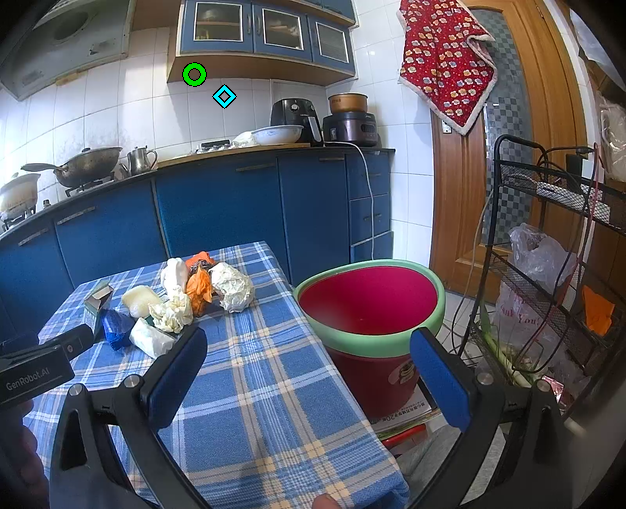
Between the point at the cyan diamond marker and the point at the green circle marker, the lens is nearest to the point at the green circle marker.
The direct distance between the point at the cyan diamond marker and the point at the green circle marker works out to 9.4 inches.
